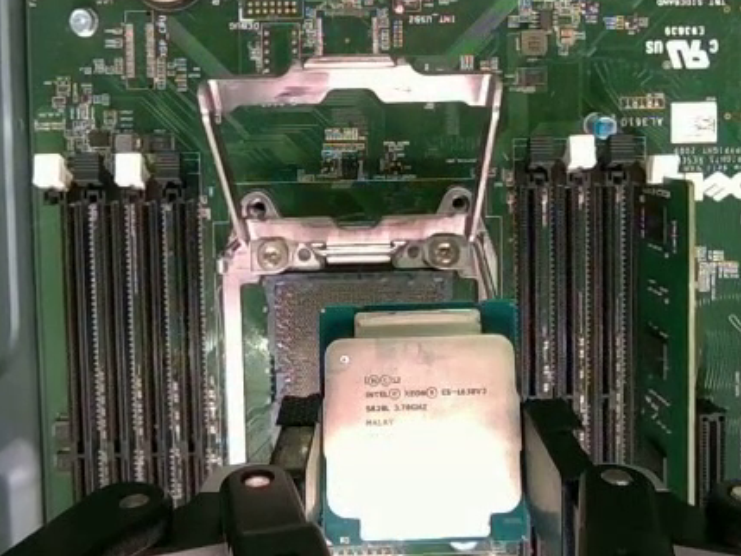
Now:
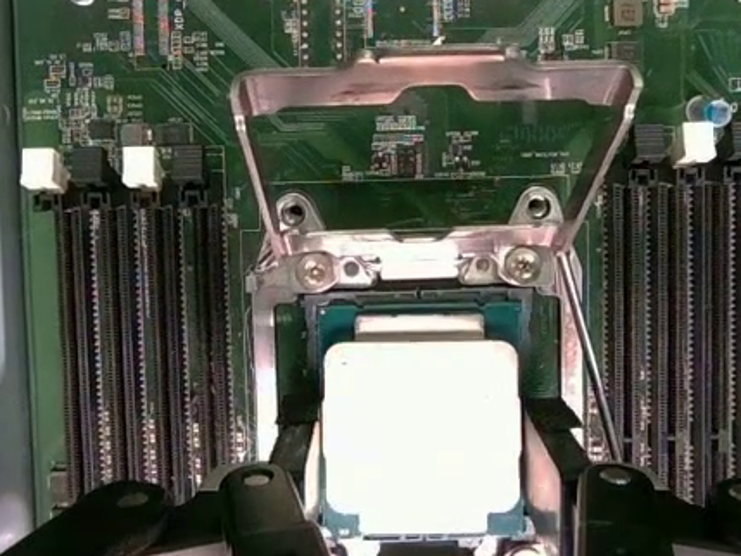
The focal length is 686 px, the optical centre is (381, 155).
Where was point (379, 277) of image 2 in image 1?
[326, 261]
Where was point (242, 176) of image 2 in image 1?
[214, 176]
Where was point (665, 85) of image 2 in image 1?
[566, 104]
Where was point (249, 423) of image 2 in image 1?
[220, 382]
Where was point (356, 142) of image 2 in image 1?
[309, 150]
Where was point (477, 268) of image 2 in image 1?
[409, 254]
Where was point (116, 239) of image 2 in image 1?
[110, 228]
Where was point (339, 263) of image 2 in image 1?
[293, 249]
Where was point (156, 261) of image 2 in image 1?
[143, 247]
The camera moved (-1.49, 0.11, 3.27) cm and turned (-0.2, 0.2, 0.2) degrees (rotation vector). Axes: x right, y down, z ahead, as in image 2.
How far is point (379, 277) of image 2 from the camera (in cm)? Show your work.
Same point in image 1: (326, 261)
Lens distortion: small
Without the rotation = (326, 261) rotated by (0.2, -0.2, -0.2) degrees = (324, 259)
Disparity in x = 324 - 379 = -55 px
Pixels from centre = 324 - 381 = -57 px
Depth = (focal length · move right - pixels from centre · move ahead) / disparity = (686 · (-1.49) - (-57) · 3.27) / (-55) = (-1022.14 - (-186.39)) / (-55) = -835.75 / (-55) = 15.2 cm
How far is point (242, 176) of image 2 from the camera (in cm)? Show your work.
Same point in image 1: (214, 176)
Lens distortion: small
Without the rotation = (214, 176) rotated by (0.2, -0.2, -0.2) degrees = (212, 174)
Disparity in x = 212 - 242 = -30 px
Pixels from centre = 212 - 381 = -169 px
Depth = (focal length · move right - pixels from centre · move ahead) / disparity = (686 · (-1.49) - (-169) · 3.27) / (-30) = (-1022.14 - (-552.63)) / (-30) = -469.51 / (-30) = 15.7 cm
